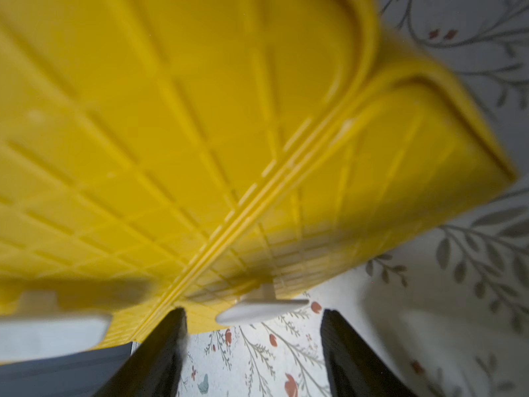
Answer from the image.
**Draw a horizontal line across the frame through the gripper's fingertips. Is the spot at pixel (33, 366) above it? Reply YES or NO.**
NO.

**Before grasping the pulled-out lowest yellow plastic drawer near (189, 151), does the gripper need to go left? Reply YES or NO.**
YES.

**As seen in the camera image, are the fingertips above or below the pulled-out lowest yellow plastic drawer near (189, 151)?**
Below.

